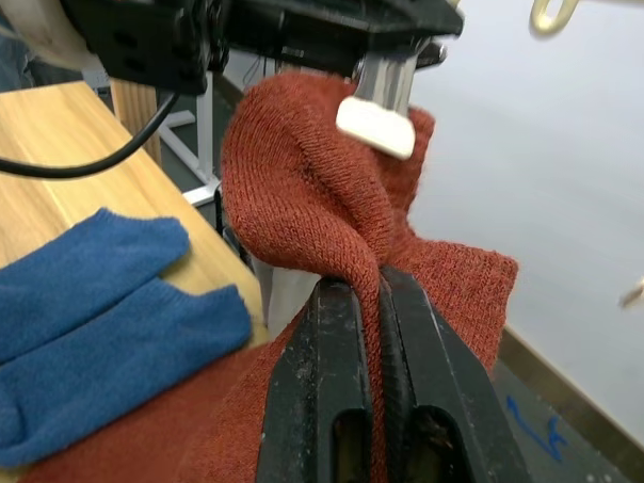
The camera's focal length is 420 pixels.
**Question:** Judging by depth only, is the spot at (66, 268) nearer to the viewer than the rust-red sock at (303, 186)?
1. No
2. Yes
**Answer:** 1

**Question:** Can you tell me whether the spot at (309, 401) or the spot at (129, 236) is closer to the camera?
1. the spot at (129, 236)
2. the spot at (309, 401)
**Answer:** 2

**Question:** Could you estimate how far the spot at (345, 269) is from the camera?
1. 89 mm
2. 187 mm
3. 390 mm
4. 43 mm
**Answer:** 1

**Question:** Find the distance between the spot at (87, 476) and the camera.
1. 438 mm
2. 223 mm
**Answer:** 2

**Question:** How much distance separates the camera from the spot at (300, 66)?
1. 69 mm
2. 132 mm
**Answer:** 2

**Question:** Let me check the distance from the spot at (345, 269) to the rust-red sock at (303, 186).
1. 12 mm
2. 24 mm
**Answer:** 2

